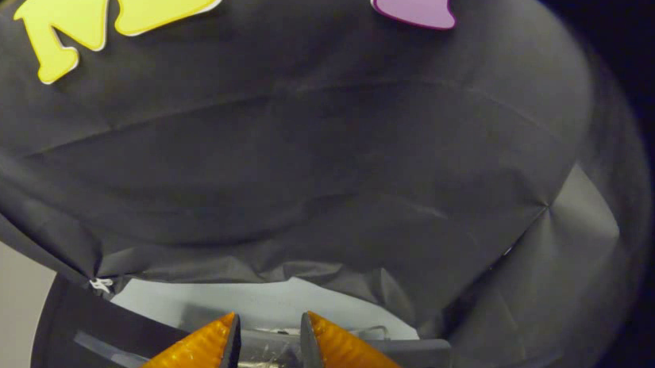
> Give the depth of the washing machine seen at x=270, y=300 relative to the camera.
A. 179.1 cm
B. 104.1 cm
C. 308.1 cm
B.
> Could you check which is nearer to the camera, the spot at pixel x=203, y=139 or the spot at pixel x=387, y=255?
A. the spot at pixel x=387, y=255
B. the spot at pixel x=203, y=139
B.
> Could you estimate how far the spot at pixel x=89, y=101 is from the camera?
A. 50.7 cm
B. 27.0 cm
C. 7.7 cm
D. 14.4 cm
B.
> distance from camera to the spot at pixel x=366, y=59?
A. 32.4 cm
B. 62.6 cm
A.
> Which is closer: the spot at pixel x=344, y=81, the spot at pixel x=208, y=66?
A. the spot at pixel x=344, y=81
B. the spot at pixel x=208, y=66
B.
> Say the depth of the spot at pixel x=405, y=65.
A. 53.4 cm
B. 85.9 cm
C. 33.2 cm
C.
